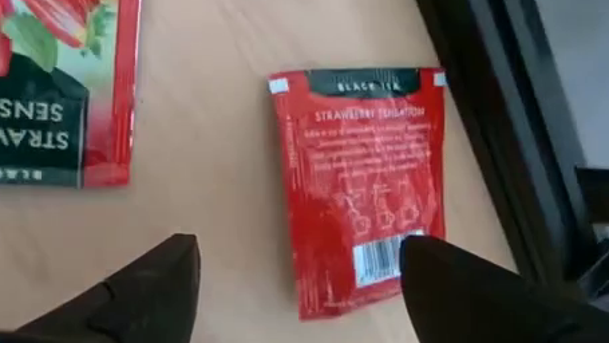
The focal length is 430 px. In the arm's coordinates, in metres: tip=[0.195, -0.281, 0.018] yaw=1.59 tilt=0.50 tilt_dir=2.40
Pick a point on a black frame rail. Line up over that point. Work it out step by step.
Black frame rail: pixel (498, 101)
Going straight down, the gripper lands at: (268, 231)
Offset right in the image ≈ 0.075 m
Offset up in the image ≈ 0.042 m
Image right, in the arm's axes = (cos(yaw), sin(yaw)) = (cos(1.59), sin(1.59)) = (-0.019, 1.000)
Image up, in the arm's axes = (-sin(yaw), cos(yaw)) = (-1.000, -0.019)
Move = offset right × image right + offset up × image up = 0.075 × (-0.019, 1.000) + 0.042 × (-1.000, -0.019) = (-0.043, 0.074) m
New position = tip + move = (0.195, -0.281) + (-0.043, 0.074) = (0.152, -0.207) m
Length of the move = √((-0.043)² + 0.074²) = 0.086 m
Lined up before the move (within 0.02 m)? 0.086 ≥ 0.02, so no
